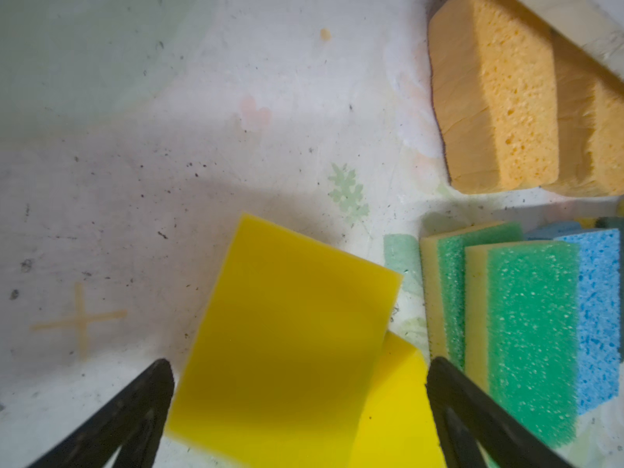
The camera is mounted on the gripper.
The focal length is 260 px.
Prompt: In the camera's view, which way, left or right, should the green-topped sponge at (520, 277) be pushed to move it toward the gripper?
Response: Left

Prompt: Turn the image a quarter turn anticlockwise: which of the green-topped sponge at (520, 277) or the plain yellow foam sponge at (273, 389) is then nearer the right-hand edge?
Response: The plain yellow foam sponge

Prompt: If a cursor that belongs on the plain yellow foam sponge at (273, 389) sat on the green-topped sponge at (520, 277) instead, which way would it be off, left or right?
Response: Right

